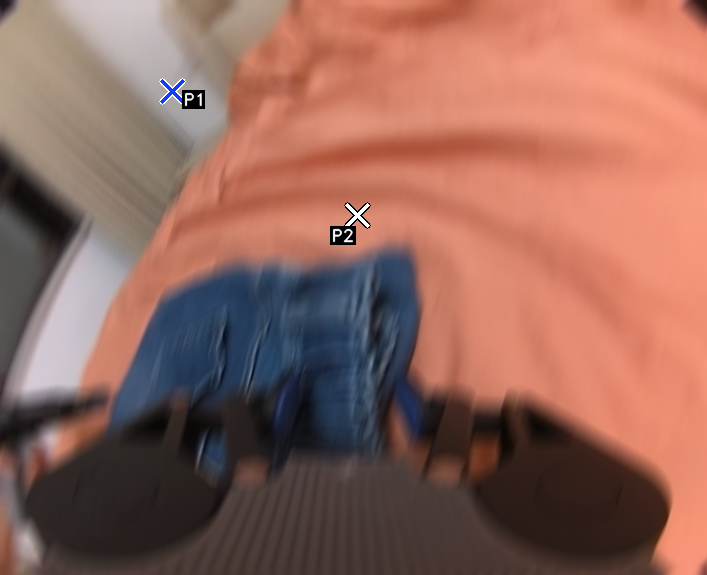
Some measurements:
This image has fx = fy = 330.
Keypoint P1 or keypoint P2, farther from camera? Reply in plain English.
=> Of keypoint P1 and keypoint P2, the one sitting further away is keypoint P1.
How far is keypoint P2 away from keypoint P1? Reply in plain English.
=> As the crow flies, keypoint P2 to keypoint P1 is 60.3 inches.
